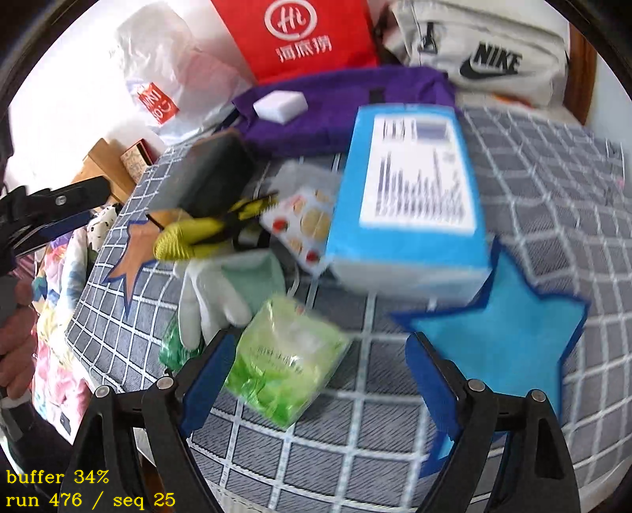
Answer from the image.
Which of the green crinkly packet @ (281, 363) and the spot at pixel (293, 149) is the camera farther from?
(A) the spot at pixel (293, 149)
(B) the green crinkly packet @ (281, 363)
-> (A) the spot at pixel (293, 149)
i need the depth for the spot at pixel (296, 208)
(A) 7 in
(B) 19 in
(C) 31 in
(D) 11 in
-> (A) 7 in
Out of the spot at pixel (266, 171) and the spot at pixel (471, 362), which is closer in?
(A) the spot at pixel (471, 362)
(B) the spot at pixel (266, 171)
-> (A) the spot at pixel (471, 362)
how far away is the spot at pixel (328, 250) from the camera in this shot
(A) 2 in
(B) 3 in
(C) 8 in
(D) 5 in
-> (D) 5 in
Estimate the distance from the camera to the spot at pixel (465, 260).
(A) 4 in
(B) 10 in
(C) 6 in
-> (A) 4 in
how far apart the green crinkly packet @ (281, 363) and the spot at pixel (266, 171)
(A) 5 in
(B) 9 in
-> (B) 9 in
